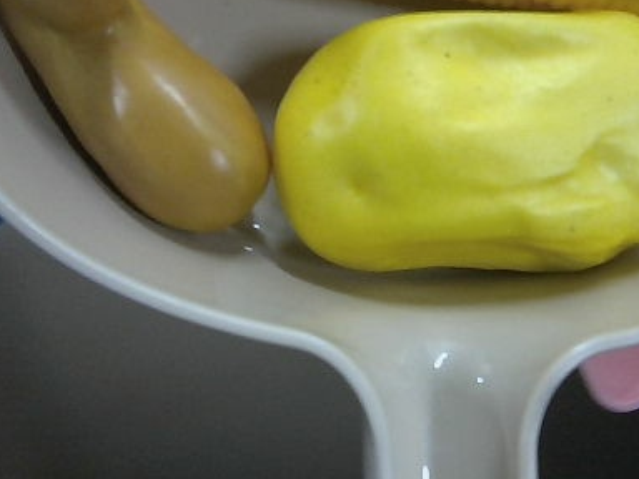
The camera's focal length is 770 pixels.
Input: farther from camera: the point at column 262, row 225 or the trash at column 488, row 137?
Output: the point at column 262, row 225
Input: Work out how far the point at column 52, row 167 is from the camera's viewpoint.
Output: 0.161 m
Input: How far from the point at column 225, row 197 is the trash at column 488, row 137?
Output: 0.058 m
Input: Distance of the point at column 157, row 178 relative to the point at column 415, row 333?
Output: 0.063 m
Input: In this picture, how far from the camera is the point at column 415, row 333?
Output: 0.151 m
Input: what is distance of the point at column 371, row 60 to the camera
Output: 0.152 m
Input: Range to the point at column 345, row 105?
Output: 0.155 m
